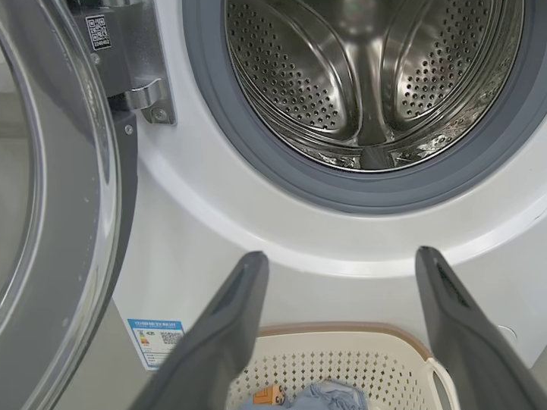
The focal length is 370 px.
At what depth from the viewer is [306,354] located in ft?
1.57

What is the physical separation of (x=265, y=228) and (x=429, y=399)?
26.6 centimetres

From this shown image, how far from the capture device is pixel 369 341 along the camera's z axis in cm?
46.1

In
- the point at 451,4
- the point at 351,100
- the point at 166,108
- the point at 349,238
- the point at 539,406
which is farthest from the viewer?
the point at 351,100

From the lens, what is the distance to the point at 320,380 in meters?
0.50

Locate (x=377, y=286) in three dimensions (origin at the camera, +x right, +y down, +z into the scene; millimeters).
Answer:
(119, 95, 422)

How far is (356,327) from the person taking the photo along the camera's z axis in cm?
45.6

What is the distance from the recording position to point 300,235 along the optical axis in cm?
41.0

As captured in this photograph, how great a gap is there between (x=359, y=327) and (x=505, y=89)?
0.32m

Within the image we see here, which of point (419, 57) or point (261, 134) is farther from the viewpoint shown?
point (419, 57)

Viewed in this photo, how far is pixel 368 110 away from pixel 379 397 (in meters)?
0.44

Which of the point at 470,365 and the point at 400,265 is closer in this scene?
the point at 470,365

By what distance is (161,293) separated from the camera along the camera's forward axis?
45.7cm

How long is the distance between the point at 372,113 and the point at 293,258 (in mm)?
324

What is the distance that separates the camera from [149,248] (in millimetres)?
417

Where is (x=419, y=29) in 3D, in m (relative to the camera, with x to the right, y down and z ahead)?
(0.220, -0.272, 0.537)

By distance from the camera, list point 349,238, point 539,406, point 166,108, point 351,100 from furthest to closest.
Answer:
point 351,100 → point 349,238 → point 166,108 → point 539,406

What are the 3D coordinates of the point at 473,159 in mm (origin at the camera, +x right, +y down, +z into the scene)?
(194, -44, 338)

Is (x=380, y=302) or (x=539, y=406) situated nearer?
(x=539, y=406)

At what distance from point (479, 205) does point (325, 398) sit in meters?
0.31

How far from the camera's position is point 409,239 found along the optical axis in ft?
1.31

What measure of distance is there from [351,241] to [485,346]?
34.6 cm

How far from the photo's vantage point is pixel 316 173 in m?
0.38
